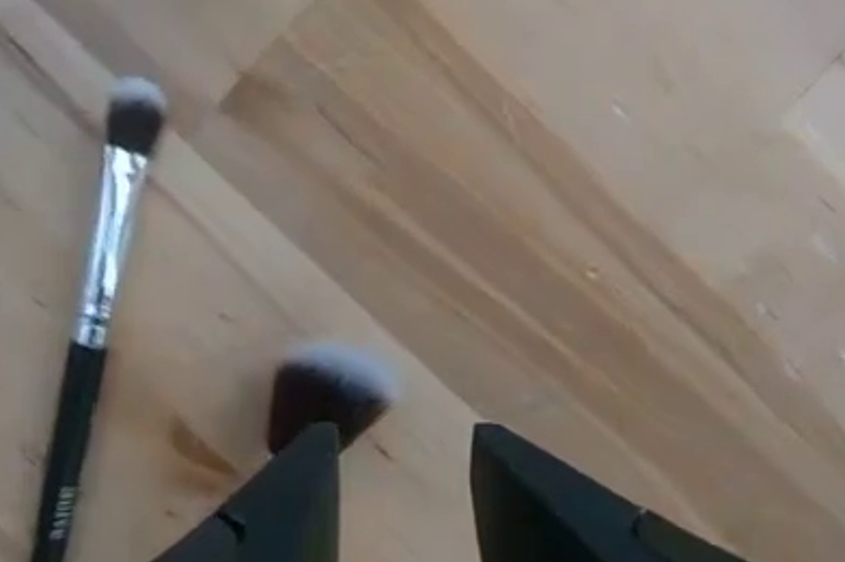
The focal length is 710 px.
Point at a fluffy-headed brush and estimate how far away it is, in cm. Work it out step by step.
Pixel: (335, 390)
Edges: (270, 399), (392, 387)
Apparent size = √((392 − 270)² + (399 − 387)²) = 123 px
Actual size ≈ 2.6 cm
Distance from the camera = focal length × actual size ÷ apparent size = 710 × 2.6 ÷ 123 = 15.0 cm
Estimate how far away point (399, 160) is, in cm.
14.7
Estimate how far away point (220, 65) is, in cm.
14.5
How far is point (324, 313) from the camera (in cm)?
14.9
